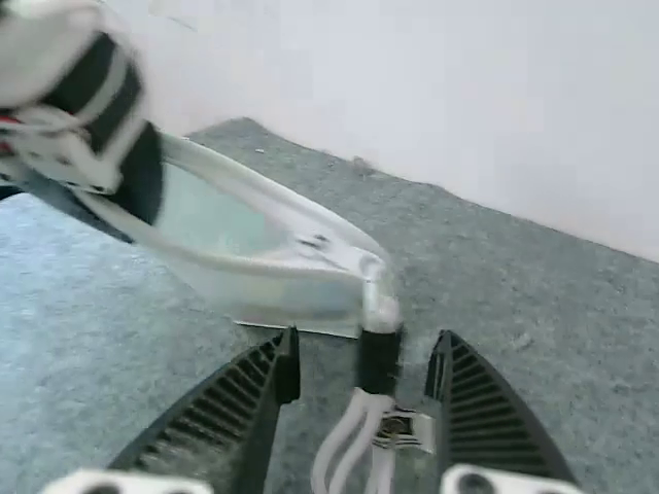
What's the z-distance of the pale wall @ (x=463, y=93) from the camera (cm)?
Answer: 44.2
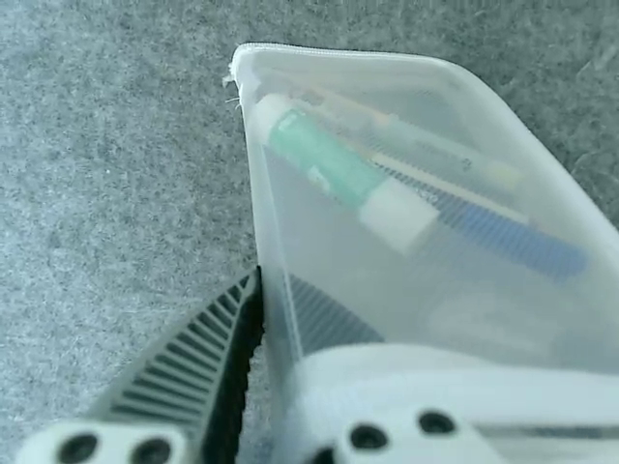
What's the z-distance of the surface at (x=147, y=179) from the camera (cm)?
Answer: 25.2
